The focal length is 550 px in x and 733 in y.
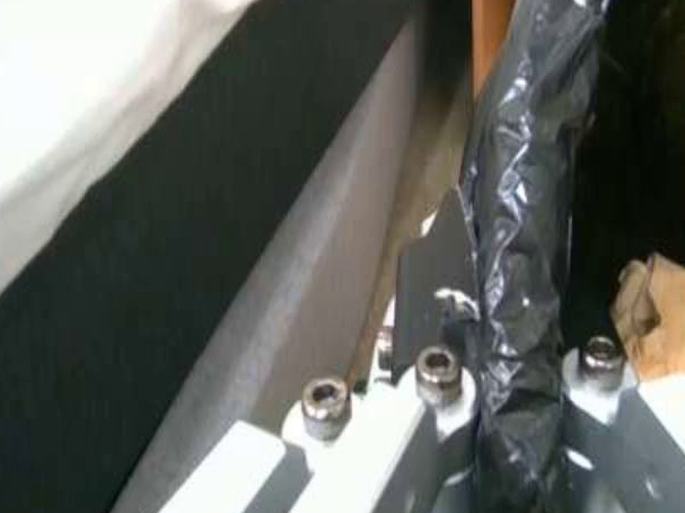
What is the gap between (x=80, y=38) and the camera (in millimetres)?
183

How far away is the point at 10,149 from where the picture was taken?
16.9 centimetres

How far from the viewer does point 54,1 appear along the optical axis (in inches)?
6.79

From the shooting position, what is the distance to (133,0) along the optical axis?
201 millimetres

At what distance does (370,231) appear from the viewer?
0.47 meters

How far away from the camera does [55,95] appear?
178 mm
